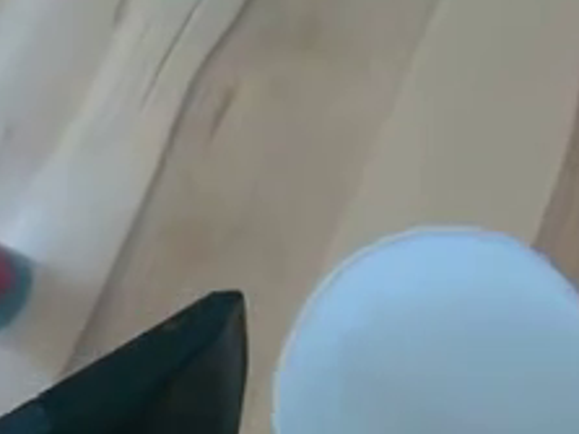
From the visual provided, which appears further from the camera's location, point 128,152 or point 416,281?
point 128,152

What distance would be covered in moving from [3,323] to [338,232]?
0.088m

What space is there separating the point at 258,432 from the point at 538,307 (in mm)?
91

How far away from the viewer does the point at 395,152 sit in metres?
0.197

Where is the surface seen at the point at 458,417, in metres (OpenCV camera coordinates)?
(0.022, 0.026, 0.107)

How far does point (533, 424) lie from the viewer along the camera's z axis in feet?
0.341

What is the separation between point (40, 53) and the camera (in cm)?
25.1

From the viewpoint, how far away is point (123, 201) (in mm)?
220

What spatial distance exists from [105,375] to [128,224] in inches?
5.37

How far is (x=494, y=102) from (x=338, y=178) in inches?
1.60

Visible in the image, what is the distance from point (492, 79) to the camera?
19.4 cm

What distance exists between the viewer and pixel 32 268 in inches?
8.78

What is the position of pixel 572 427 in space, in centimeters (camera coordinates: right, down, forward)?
(3.5, 2.6, 10.2)

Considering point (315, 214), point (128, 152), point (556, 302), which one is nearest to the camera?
point (556, 302)

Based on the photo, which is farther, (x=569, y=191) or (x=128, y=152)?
(x=128, y=152)

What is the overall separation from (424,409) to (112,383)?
0.148 ft

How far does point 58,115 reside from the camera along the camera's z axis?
0.785 feet

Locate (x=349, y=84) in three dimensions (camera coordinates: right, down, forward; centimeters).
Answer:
(1.5, -3.3, 20.9)

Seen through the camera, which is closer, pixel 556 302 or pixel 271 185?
pixel 556 302

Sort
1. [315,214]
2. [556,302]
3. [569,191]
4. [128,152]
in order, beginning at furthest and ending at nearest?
[128,152] > [315,214] > [569,191] > [556,302]

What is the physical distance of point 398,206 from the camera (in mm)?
191

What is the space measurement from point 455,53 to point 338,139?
3.5 cm

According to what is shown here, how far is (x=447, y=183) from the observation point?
189 millimetres
